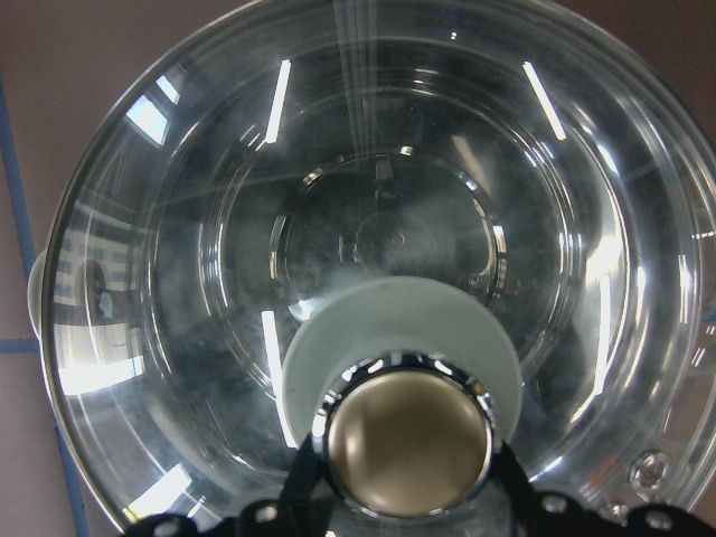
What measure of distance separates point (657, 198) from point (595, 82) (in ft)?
0.157

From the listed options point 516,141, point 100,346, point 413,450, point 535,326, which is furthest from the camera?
point 535,326

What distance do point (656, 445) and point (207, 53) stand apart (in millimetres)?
218

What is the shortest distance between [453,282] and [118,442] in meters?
0.175

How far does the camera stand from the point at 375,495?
0.125m

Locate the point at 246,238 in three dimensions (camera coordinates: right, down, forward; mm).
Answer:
(-61, -14, 267)

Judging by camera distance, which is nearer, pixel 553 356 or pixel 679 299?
pixel 679 299

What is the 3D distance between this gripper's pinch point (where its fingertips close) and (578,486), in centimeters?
9.3

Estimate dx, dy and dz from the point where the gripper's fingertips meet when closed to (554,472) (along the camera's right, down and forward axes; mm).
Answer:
(68, 26, 55)

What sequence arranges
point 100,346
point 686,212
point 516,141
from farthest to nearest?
1. point 516,141
2. point 100,346
3. point 686,212

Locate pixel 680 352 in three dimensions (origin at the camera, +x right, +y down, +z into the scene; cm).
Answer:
(11.8, 3.3, 19.2)

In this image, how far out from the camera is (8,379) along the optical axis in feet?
1.209

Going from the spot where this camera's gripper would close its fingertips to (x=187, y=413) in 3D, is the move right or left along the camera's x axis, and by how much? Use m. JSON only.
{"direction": "left", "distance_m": 0.090}

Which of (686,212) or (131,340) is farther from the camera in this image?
(131,340)

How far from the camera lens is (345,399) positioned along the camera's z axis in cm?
12.8

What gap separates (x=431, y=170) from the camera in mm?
267

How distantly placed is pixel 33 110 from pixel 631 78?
1.117 ft

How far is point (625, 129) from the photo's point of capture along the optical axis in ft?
0.594

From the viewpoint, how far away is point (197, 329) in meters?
0.249

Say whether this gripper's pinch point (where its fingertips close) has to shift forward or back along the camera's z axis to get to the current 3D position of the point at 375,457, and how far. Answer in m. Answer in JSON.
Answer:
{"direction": "back", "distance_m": 0.033}

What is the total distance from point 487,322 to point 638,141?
89 mm

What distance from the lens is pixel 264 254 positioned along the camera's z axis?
0.275 metres

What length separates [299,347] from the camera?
0.149 m

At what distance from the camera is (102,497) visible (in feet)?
0.616

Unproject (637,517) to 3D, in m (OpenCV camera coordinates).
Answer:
(0.055, 0.051, 0.104)

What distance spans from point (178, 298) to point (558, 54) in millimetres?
187

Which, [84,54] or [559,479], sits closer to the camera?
[559,479]
